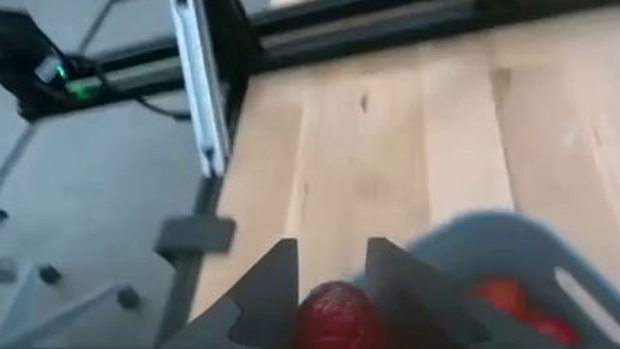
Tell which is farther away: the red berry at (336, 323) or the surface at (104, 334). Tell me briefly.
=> Probably the surface at (104, 334).
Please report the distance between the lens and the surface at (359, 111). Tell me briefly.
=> Close to 335 mm.
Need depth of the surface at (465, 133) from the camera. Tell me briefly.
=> The camera is 293 mm from the surface at (465, 133).
